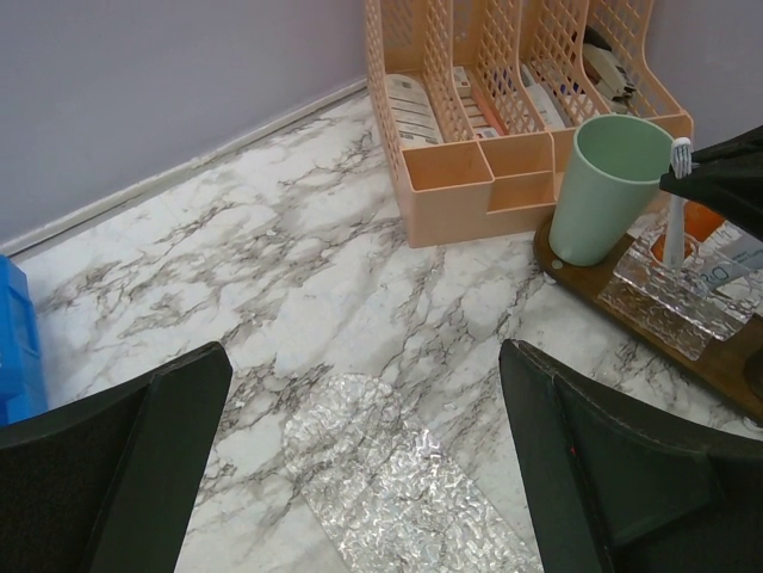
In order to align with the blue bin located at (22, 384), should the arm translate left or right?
left

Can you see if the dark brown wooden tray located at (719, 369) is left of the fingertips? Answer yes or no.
no

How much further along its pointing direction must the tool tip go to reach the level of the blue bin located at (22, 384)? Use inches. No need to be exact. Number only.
4

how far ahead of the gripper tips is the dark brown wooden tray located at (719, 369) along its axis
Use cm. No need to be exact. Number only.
13

